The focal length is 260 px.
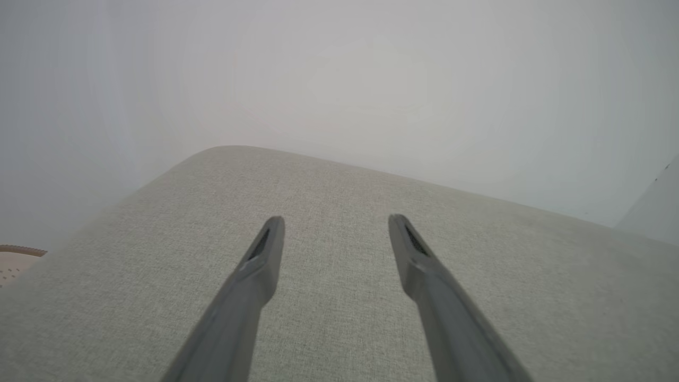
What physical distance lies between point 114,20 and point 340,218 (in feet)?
2.237

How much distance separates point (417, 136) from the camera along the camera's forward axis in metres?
0.618

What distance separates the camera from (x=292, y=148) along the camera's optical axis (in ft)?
2.137

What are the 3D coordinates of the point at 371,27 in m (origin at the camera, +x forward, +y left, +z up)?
(0.518, -0.061, 0.350)

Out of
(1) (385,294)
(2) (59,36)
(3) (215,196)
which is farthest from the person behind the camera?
(2) (59,36)

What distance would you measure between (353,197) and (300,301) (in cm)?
18.7

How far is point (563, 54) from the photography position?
51.1 centimetres

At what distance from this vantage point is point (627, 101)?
1.774 feet

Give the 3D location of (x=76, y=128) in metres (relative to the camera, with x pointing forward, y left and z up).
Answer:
(0.555, 0.597, 0.162)

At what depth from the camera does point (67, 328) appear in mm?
175

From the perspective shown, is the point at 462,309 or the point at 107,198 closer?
the point at 462,309

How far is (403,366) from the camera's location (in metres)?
0.193

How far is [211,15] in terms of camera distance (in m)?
0.524

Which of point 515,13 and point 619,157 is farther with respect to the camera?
point 619,157

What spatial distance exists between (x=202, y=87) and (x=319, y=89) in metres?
0.273

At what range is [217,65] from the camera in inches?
22.47

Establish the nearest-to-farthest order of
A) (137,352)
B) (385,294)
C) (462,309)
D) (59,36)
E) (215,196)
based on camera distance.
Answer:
(462,309) → (137,352) → (385,294) → (215,196) → (59,36)

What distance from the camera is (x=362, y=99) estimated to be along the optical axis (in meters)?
0.587

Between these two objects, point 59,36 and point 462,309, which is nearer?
point 462,309

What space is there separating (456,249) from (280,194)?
0.234 m

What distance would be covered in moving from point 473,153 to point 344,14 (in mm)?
424

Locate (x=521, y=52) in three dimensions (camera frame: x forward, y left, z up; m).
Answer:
(0.516, -0.370, 0.304)

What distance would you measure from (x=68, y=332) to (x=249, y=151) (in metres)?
0.363
